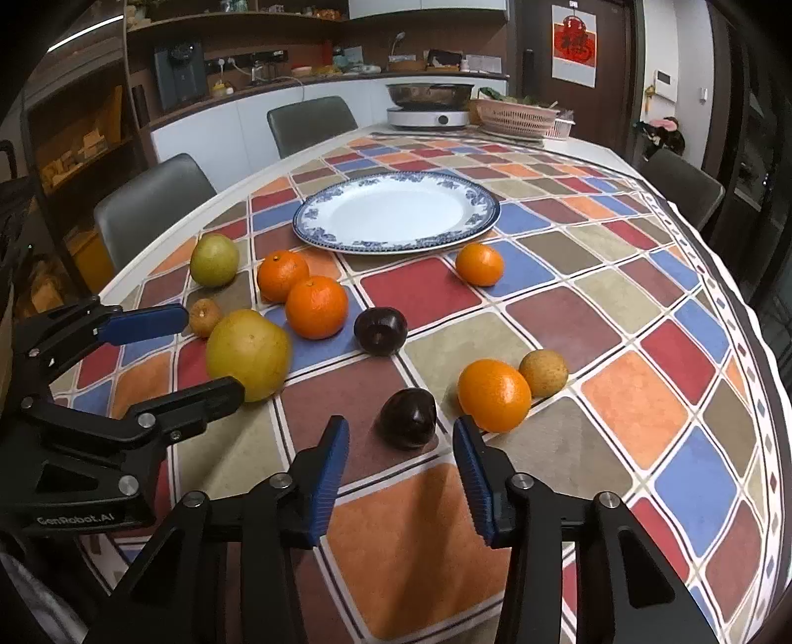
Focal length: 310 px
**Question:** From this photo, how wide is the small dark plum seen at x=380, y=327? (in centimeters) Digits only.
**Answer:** 3.0

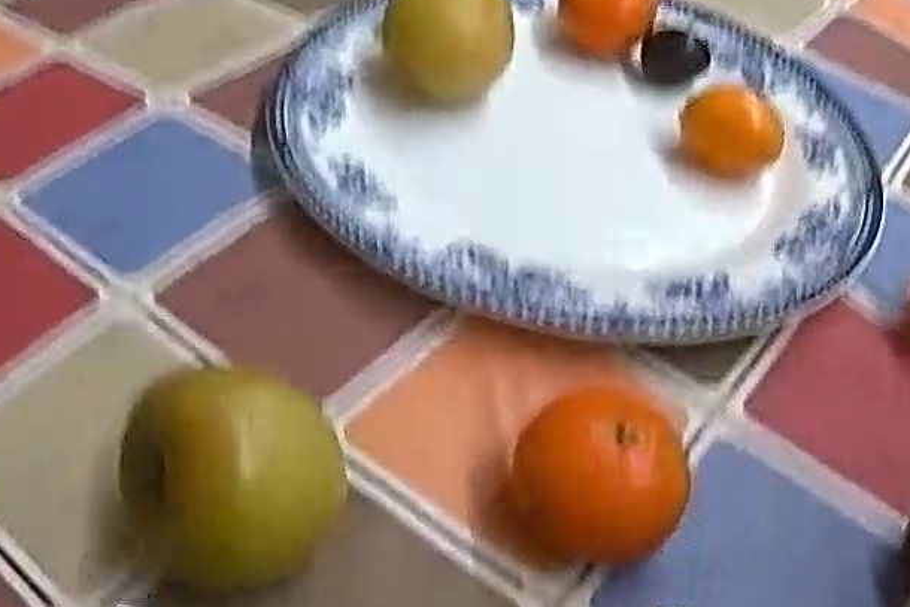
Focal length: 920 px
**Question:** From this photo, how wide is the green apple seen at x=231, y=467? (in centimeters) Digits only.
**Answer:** 4.6

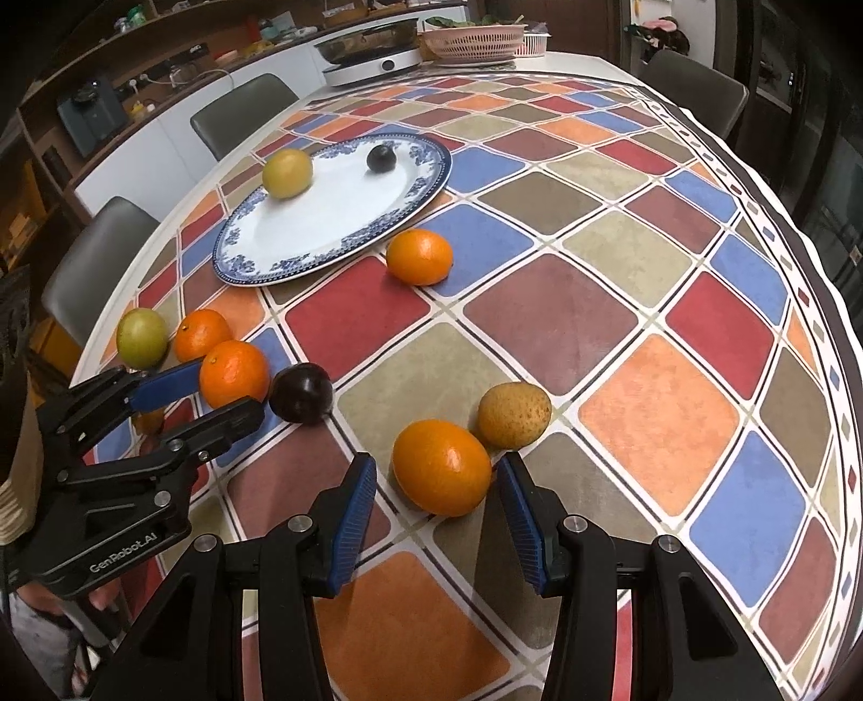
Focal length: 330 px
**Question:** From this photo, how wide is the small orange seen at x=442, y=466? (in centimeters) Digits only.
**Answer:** 3.5

